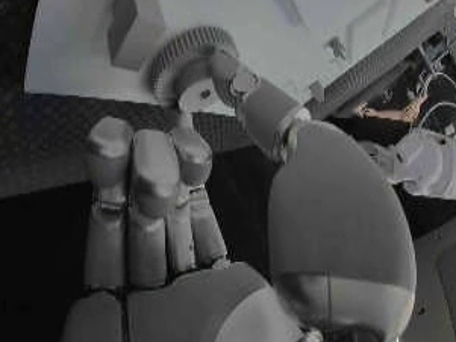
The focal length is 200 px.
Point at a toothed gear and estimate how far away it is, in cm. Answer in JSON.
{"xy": [197, 43], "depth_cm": 10.4}
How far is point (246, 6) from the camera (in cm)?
11.0
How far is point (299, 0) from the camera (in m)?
0.106
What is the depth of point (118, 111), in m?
0.142
